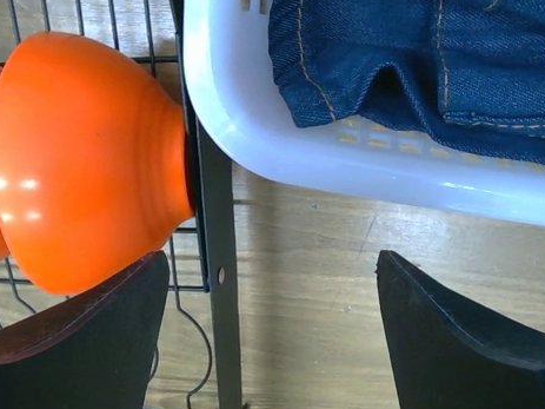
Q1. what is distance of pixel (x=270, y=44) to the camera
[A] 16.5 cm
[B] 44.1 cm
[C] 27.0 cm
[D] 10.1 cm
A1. [A]

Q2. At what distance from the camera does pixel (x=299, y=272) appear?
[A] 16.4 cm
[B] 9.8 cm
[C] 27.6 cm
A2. [C]

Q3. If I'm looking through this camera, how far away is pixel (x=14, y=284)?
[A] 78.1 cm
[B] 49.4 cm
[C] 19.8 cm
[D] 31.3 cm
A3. [D]

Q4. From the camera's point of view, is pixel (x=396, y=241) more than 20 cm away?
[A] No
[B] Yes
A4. [B]

